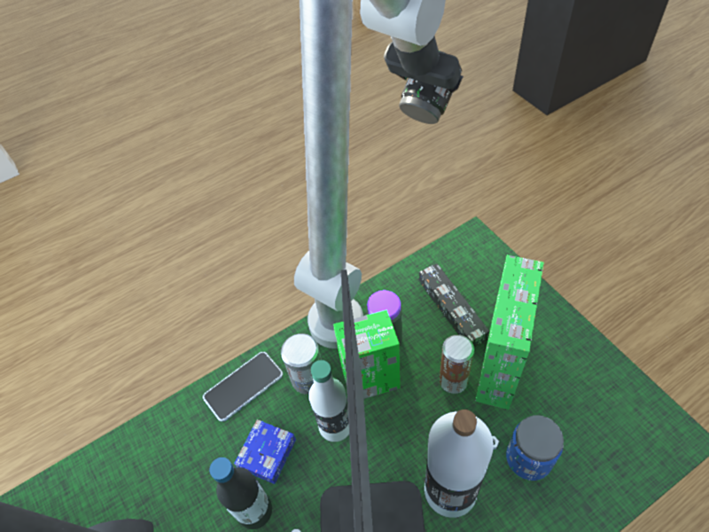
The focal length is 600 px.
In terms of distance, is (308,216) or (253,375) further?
(253,375)

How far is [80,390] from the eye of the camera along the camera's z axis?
6.964 ft

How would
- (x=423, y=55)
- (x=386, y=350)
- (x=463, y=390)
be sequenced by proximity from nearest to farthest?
(x=423, y=55) → (x=386, y=350) → (x=463, y=390)

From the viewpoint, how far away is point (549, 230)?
239.1cm

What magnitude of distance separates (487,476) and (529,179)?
70.27 inches

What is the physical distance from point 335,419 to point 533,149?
2.022 m

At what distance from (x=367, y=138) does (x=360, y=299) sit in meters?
1.673

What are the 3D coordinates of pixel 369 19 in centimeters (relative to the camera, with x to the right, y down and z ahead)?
(2.1, -35.3, 85.2)

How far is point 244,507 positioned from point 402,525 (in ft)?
0.866

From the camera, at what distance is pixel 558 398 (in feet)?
3.577

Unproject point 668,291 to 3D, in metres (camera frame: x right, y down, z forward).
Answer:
(1.153, 0.093, 2.189)

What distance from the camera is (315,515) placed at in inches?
39.41

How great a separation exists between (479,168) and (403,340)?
161.0 cm

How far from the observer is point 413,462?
3.417 ft

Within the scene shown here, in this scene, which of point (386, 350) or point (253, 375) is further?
point (253, 375)

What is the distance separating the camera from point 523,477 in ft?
3.291

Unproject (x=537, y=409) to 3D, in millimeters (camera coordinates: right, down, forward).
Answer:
(332, 259, 1082)

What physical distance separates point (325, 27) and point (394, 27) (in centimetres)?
15.8

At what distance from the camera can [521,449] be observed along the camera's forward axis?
3.086 feet

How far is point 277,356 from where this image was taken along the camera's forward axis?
1.182 meters

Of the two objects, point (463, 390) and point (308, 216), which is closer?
point (308, 216)

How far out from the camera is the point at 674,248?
7.537 ft

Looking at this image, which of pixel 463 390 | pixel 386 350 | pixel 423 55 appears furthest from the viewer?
pixel 463 390
